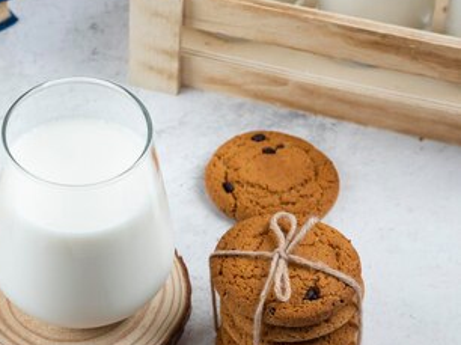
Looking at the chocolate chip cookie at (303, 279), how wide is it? Approx. 6.5 cm
